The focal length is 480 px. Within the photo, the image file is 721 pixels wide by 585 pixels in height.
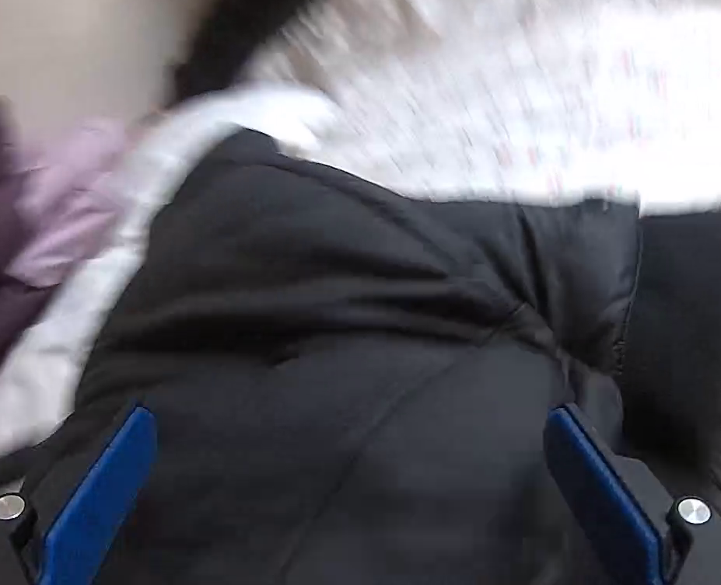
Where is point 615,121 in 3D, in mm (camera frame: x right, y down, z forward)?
(191, -125, 303)

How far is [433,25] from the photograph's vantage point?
518 mm

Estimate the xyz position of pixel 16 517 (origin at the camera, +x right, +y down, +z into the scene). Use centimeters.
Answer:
(-5.7, 3.9, 5.8)

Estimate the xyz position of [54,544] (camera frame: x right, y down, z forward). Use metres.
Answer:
(-0.048, 0.041, 0.057)

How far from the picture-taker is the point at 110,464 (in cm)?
8.1

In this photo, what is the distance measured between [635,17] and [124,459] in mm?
500

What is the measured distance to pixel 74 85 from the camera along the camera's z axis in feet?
2.196

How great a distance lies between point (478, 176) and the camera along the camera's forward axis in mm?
349

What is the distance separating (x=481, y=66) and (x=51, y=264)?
18.33 inches

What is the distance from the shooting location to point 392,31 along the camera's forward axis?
1.781 ft

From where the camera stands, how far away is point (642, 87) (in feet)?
0.984

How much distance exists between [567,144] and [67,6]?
850 millimetres

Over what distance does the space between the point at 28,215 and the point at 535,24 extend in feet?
1.774

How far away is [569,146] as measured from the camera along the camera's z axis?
318 millimetres

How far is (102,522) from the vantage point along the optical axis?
0.242ft

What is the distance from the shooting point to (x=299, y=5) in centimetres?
63.7

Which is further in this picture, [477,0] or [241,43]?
[241,43]

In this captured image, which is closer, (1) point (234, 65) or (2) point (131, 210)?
(2) point (131, 210)

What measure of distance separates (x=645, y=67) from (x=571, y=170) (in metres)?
0.129

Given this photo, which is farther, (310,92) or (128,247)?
(310,92)

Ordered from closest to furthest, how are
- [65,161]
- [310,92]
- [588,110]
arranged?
[588,110] < [65,161] < [310,92]

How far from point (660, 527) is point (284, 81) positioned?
65.1 cm

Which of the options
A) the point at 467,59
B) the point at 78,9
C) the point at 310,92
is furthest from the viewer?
the point at 78,9
